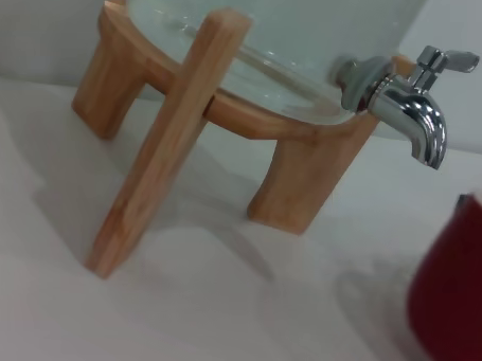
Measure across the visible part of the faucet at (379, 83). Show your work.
Real size: about 4.9 cm
Opposite edges: (337, 68), (436, 104)
Apparent size = sqrt((436 - 337)^2 + (104 - 68)^2) = 105 px
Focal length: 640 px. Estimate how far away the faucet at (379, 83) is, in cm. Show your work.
Depth = focal length * real size / apparent size = 640 * 4.9 / 105 = 29.9 cm
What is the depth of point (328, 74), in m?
0.322
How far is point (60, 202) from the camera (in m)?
0.334
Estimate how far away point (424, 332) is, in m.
0.315
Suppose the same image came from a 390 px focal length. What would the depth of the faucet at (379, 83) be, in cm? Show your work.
Depth = focal length * real size / apparent size = 390 * 4.9 / 105 = 18.2 cm
